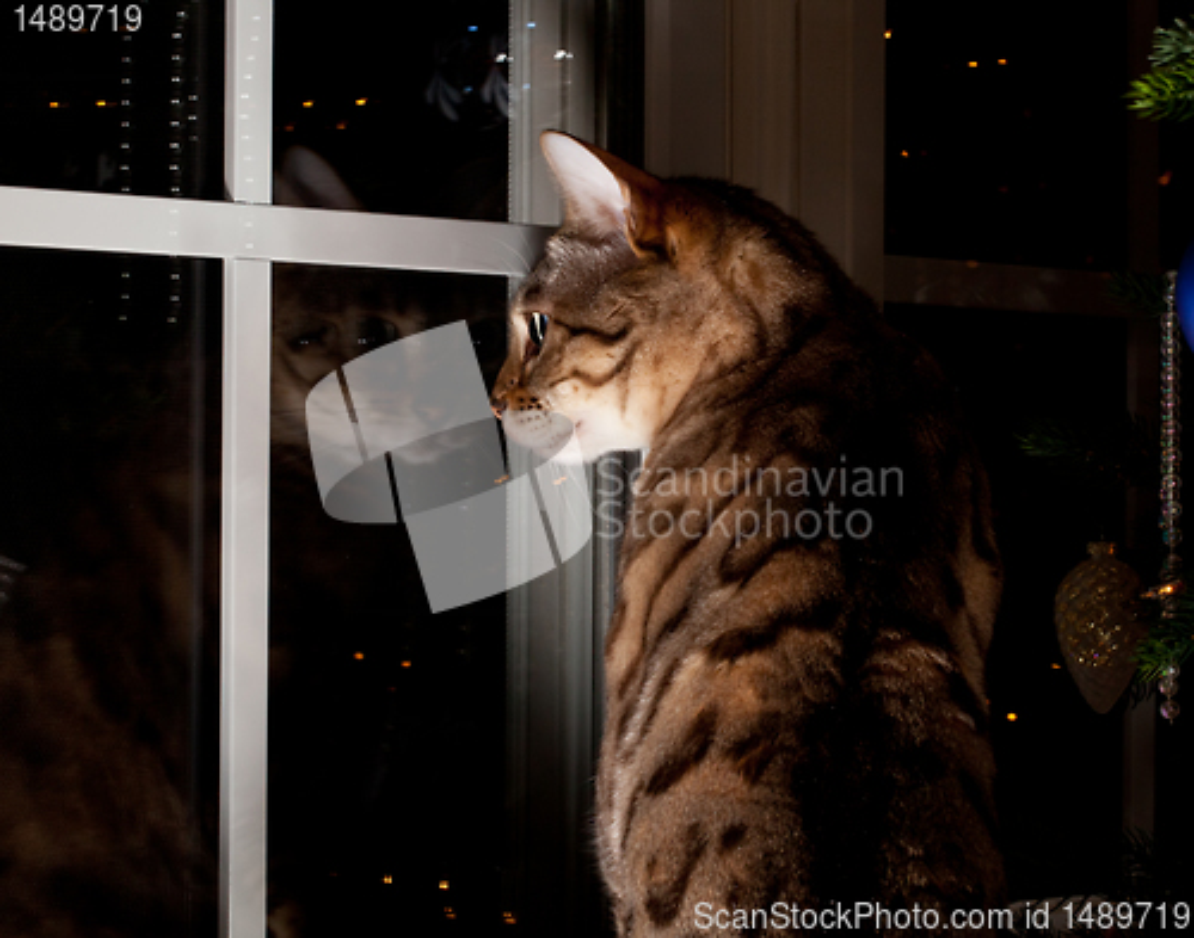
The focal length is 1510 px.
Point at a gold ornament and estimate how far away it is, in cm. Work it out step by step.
Pixel: (1099, 626)
Opposite edges: (1097, 542), (1099, 712)
Size in the image = √((1099 - 1097)² + (712 - 542)²) = 170 px
Physical size ≈ 7.5 cm
Distance from the camera = focal length · physical size / size in the image = 1510 · 7.5 / 170 = 66.6 cm
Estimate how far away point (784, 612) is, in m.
0.534
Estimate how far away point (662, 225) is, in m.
0.614
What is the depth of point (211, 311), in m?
0.706
